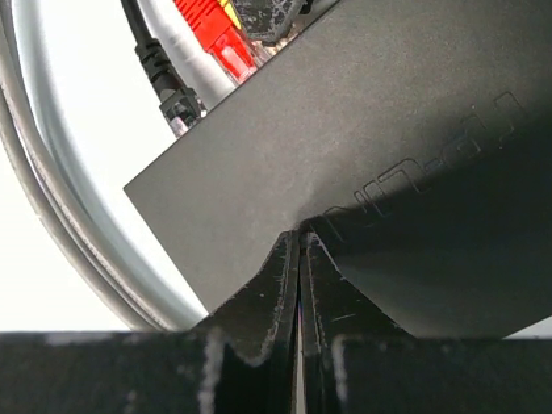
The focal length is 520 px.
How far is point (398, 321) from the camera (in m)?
0.144
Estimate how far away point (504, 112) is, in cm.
12.4
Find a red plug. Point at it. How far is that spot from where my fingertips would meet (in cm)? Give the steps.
Where the fingertips would meet: at (300, 243), depth ~ 14.9 cm
Red plug: at (224, 42), depth ~ 15.4 cm
Forward = object depth - fingertip depth = 15.4 - 14.9 = 0.5 cm
Right of the fingertips ~ -2.3 cm
Down from the fingertips ~ -6.0 cm
Straight-line distance = sqrt(forward**2 + right**2 + down**2) = sqrt(0.5**2 + (-2.3)**2 + (-6.0)**2) = 6.4 cm
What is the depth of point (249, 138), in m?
0.149
